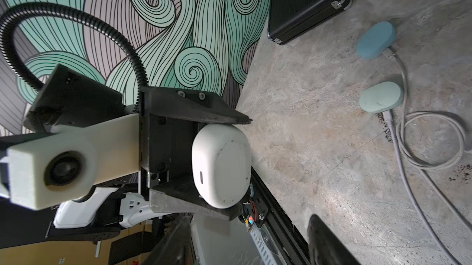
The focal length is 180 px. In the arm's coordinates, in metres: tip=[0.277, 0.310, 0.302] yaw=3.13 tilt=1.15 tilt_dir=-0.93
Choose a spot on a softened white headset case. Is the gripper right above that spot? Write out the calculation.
Softened white headset case: at (220, 151)
Spot straight below the gripper: (414, 205)
Gap right in the picture ≈ -0.019 m
Gap up in the picture ≈ 0.039 m
Picture right, in the arm's axes = (cos(yaw), sin(yaw)) = (cos(3.13), sin(3.13)) = (-1.000, 0.012)
Picture up, in the arm's axes = (-sin(yaw), cos(yaw)) = (-0.012, -1.000)
Move = gap right * picture right + gap up * picture up = -0.019 * (-1.000, 0.012) + 0.039 * (-0.012, -1.000) = (0.019, -0.039) m
Goal = tip + move = (0.277, 0.310) + (0.019, -0.039) = (0.296, 0.271) m
Length of the move = sqrt(0.019^2 + (-0.039)^2) = 0.043 m
Lined up (within 0.02 m)? 0.043 >= 0.02, so no
